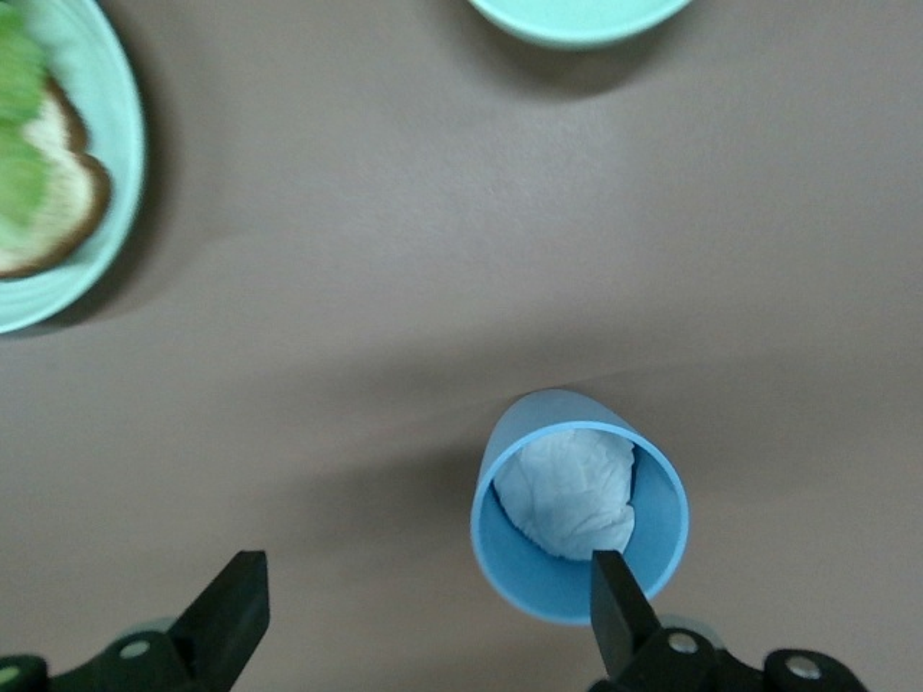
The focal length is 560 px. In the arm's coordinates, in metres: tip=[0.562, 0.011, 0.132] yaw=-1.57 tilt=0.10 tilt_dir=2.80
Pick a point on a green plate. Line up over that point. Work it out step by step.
Green plate: at (91, 68)
Going straight down, the gripper lands at: (455, 420)
Offset right in the image ≈ -0.173 m
Offset up in the image ≈ 0.179 m
Image right, in the arm's axes = (cos(yaw), sin(yaw)) = (cos(-1.57), sin(-1.57)) = (0.001, -1.000)
Image up, in the arm's axes = (-sin(yaw), cos(yaw)) = (1.000, 0.001)
Move = offset right × image right + offset up × image up = -0.173 × (0.001, -1.000) + 0.179 × (1.000, 0.001) = (0.179, 0.173) m
Goal = tip + move = (0.562, 0.011) + (0.179, 0.173) = (0.741, 0.184) m
Distance to move = √(0.179² + 0.173²) = 0.249 m
Lined up already (within 0.02 m)? 0.249 ≥ 0.02, so no
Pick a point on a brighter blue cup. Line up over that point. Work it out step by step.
Brighter blue cup: at (550, 587)
Going straight down, the gripper lands at: (455, 420)
Offset right in the image ≈ 0.042 m
Offset up in the image ≈ -0.046 m
Image right, in the arm's axes = (cos(yaw), sin(yaw)) = (cos(-1.57), sin(-1.57)) = (0.001, -1.000)
Image up, in the arm's axes = (-sin(yaw), cos(yaw)) = (1.000, 0.001)
Move = offset right × image right + offset up × image up = 0.042 × (0.001, -1.000) + (-0.046) × (1.000, 0.001) = (-0.046, -0.042) m
Goal = tip + move = (0.562, 0.011) + (-0.046, -0.042) = (0.516, -0.031) m
Distance to move = √((-0.046)² + (-0.042)²) = 0.062 m
Lined up already (within 0.02 m)? 0.062 ≥ 0.02, so no
